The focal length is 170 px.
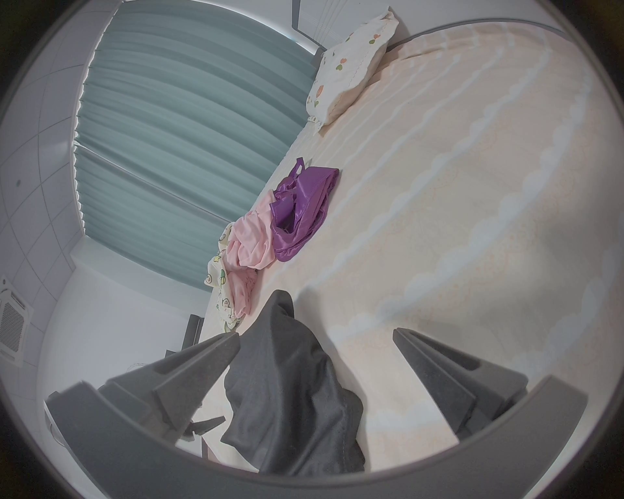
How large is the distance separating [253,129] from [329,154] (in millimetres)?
1216

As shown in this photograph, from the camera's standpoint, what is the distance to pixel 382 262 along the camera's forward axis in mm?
142

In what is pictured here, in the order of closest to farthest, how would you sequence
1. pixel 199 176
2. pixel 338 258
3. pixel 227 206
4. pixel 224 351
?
pixel 224 351 < pixel 338 258 < pixel 199 176 < pixel 227 206

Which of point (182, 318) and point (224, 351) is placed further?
point (182, 318)

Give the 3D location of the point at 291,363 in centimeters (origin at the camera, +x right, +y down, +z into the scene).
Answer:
(-1.8, 9.8, 13.0)

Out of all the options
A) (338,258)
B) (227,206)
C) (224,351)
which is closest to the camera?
(224,351)

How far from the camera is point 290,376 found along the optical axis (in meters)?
0.122

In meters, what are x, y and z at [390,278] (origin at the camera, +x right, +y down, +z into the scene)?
(0.064, 0.023, 0.129)

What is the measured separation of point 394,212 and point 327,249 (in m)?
0.095

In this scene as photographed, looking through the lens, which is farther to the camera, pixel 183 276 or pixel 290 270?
pixel 183 276

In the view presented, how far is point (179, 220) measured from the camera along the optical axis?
1598 millimetres

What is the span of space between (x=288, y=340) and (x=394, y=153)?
238mm

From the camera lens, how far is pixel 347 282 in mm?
167

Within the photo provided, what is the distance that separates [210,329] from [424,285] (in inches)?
38.48

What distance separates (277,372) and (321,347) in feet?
0.162

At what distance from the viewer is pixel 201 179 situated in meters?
1.357

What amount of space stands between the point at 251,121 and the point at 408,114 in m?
1.381

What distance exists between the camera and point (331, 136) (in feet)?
1.254

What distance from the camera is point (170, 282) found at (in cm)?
221.1

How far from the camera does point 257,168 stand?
4.531 feet

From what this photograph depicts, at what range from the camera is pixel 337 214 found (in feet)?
0.754

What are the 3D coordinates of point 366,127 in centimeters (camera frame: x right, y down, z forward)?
(10.1, -22.6, 26.0)

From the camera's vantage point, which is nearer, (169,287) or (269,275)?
(269,275)
